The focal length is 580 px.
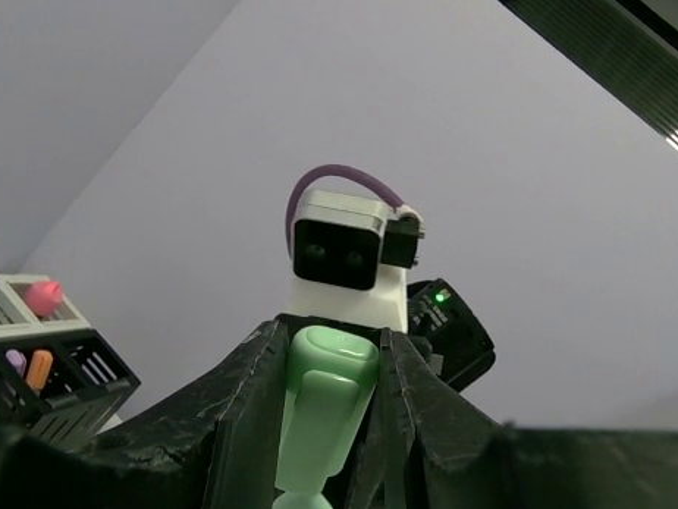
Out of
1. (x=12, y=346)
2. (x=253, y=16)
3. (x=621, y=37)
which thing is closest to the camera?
(x=12, y=346)

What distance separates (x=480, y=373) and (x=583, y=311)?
1.683ft

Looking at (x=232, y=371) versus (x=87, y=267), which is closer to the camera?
(x=232, y=371)

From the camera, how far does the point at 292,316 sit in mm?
264

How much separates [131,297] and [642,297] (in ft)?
2.602

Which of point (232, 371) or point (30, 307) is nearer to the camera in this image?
point (232, 371)

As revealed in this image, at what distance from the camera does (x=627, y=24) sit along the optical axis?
230.9 cm

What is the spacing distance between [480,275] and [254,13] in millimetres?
549

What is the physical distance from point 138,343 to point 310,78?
518mm

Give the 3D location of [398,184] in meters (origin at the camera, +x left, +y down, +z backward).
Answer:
(-0.090, -0.105, -0.872)

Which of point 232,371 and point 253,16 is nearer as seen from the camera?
point 232,371

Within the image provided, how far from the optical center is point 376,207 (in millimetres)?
269

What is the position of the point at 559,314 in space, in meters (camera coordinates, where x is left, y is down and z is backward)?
(-0.315, 0.086, -0.808)

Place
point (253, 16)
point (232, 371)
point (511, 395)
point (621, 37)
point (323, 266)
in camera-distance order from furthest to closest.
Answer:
point (621, 37), point (253, 16), point (511, 395), point (323, 266), point (232, 371)

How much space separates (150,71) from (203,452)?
944mm

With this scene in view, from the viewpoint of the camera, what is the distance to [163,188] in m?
0.968

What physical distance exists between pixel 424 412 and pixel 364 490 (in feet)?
0.472

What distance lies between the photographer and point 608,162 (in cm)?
80.0

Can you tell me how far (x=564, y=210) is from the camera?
2.665ft

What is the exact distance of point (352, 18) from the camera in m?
0.900

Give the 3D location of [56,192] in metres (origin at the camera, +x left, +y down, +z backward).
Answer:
(0.464, -0.101, -0.960)

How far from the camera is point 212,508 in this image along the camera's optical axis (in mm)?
75

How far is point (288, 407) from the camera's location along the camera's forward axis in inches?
5.25
